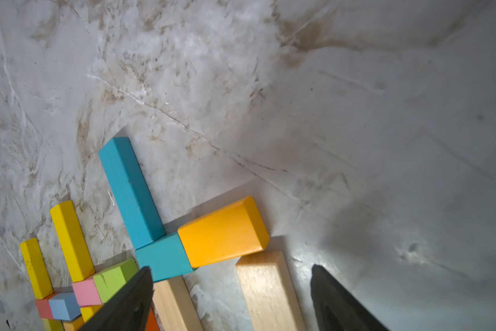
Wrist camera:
(1) fingertips to the plain wooden block @ (171,299), full move in tool frame pls
Answer in inches. Tell me briefly.
Solution: Should be 2.0 in left, 2.8 in down and 1.2 in forward.
(2) how far ahead of the gripper tips is the long teal block @ (143,224) along its axis
Answer in inches. Tell me briefly.
Solution: About 2.3 in along the axis.
(3) Compute the distance along the gripper's forward axis from the finger tips to the plain wood block @ (262,268). Answer in inches. Tell me briefly.
Solution: 0.6 in from the fingertips.
(4) Is the plain wood block @ (262,268) leftward or rightward of the gripper? Tell me briefly.
Solution: Easy: right.
